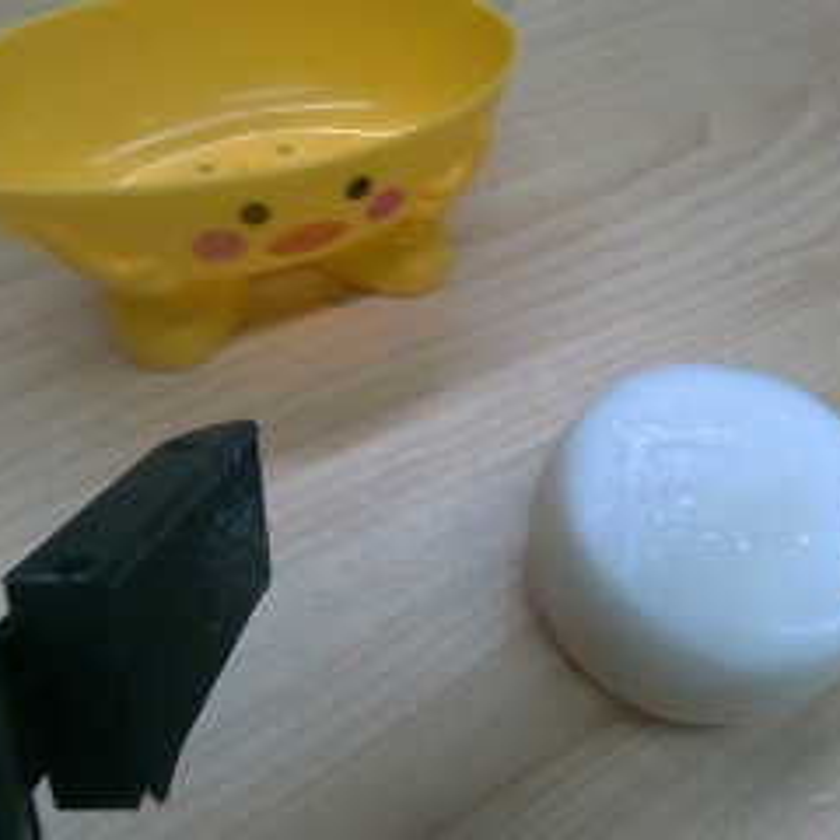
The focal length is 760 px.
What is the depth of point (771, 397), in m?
0.144
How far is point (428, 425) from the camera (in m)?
0.179
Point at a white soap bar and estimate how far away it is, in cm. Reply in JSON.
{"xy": [705, 477], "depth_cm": 13.2}
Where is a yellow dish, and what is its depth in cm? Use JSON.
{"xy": [204, 145], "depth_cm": 18.7}
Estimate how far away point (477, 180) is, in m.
0.232
